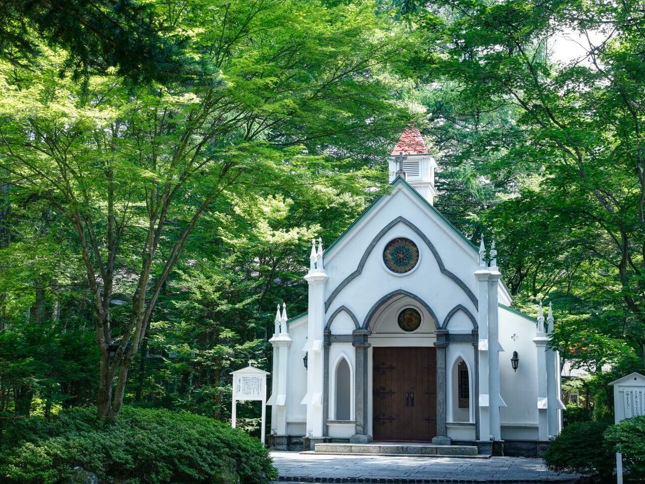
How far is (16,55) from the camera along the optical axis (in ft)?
35.7

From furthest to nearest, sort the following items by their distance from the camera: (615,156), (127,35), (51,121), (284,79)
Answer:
1. (615,156)
2. (284,79)
3. (51,121)
4. (127,35)

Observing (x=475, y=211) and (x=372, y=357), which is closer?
(x=372, y=357)

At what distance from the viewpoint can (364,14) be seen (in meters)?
12.2

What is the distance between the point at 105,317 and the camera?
39.6 ft

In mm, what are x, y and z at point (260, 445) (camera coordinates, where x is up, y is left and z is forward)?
(-3772, 1142, 12683)

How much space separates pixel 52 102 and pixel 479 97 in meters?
9.86

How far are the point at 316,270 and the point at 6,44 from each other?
13.1 meters

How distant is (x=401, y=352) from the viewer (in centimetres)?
2063

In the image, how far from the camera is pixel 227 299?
23.8 m

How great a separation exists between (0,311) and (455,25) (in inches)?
488

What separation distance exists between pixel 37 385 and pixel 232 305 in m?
11.1

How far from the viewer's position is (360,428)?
19075 millimetres

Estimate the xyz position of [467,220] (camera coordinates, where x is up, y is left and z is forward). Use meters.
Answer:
(0.97, -6.55, 30.52)

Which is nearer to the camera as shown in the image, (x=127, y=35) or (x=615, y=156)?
(x=127, y=35)

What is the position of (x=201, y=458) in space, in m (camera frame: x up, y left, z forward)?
(-3.47, 1.94, 10.95)

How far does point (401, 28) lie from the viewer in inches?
606

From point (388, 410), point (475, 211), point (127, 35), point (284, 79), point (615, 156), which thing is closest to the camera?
point (127, 35)

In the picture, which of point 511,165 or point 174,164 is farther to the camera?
point 511,165

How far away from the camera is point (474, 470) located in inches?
566

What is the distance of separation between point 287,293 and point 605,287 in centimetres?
1158

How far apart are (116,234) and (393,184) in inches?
327

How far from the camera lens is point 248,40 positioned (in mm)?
12030
